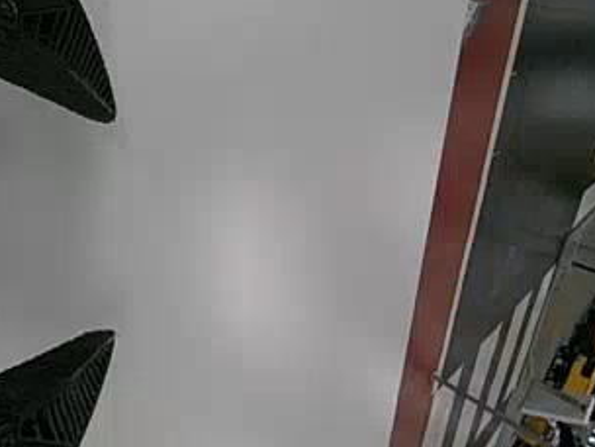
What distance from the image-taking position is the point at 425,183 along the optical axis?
489 mm

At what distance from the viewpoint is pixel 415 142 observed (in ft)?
1.45

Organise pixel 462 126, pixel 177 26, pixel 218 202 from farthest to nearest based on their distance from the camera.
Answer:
pixel 462 126, pixel 218 202, pixel 177 26

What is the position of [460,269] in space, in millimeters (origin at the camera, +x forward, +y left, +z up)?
(3116, -1183, -335)

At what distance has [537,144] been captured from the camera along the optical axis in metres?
3.48

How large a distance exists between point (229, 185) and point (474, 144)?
2.63 m

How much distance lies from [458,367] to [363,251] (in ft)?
12.83

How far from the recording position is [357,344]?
1.626 ft

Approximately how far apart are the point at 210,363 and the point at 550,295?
6.78 meters

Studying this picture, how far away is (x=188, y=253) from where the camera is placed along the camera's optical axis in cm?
27.6

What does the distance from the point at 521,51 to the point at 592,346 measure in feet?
26.89

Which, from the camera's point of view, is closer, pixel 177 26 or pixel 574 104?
pixel 177 26

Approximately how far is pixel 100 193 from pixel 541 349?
26.209 feet

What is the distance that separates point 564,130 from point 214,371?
452.6 centimetres

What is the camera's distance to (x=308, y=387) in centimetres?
44.6

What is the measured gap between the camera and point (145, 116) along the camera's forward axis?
0.23m

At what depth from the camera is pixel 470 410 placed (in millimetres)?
4758

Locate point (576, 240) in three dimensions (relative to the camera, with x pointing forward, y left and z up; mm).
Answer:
(5966, -3853, -232)

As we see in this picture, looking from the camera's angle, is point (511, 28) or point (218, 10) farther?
point (511, 28)

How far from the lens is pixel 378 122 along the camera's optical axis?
383 millimetres

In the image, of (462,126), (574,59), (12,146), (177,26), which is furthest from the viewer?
(574,59)

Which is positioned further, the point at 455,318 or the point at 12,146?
the point at 455,318

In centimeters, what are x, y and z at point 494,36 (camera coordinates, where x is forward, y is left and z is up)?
(235.8, -107.7, 102.7)
